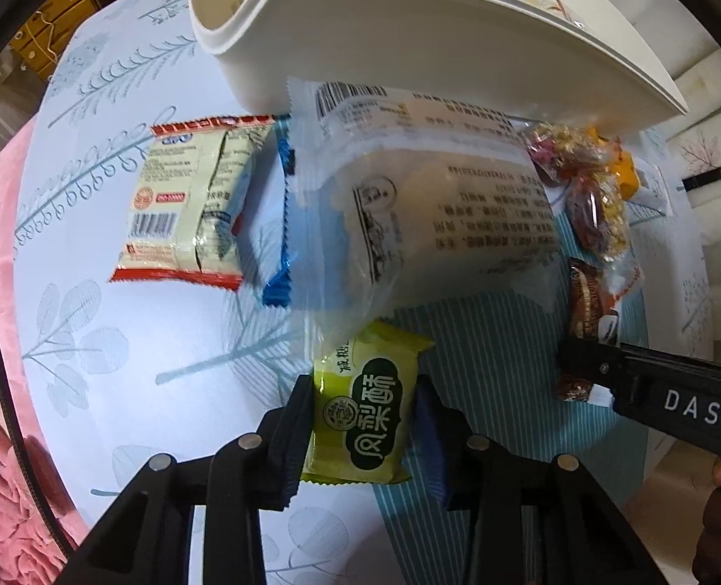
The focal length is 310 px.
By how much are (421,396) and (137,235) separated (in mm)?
137

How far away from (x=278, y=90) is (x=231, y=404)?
0.447ft

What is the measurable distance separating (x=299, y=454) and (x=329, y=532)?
2.98 inches

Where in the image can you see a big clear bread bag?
(426,189)

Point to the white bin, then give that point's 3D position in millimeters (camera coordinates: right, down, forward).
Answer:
(411,54), at (21, -96, 95)

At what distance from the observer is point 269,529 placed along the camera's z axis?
0.368 feet

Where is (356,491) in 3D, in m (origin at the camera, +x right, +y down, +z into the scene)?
(-0.002, 0.091, 0.120)

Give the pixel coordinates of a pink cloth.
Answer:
(4,497)

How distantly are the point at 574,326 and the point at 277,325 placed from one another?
154 mm

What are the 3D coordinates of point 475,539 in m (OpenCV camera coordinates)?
(0.023, 0.048, 0.043)

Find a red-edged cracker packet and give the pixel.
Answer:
[191,204]

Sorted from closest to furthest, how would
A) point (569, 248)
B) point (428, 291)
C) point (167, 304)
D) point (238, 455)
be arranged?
point (238, 455), point (428, 291), point (167, 304), point (569, 248)

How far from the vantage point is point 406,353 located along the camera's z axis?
107 millimetres

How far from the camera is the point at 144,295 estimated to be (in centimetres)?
11.6

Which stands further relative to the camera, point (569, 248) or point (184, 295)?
point (569, 248)

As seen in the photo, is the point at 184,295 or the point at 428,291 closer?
the point at 428,291

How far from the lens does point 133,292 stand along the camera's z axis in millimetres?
116

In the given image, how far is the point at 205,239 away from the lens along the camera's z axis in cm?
11.0

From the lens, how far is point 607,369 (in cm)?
10.2

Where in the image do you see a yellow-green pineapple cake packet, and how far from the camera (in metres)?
(366, 413), 0.103 metres

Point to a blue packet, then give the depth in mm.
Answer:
(278, 292), 111 mm

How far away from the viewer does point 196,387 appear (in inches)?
4.57

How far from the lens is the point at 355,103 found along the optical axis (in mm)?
90
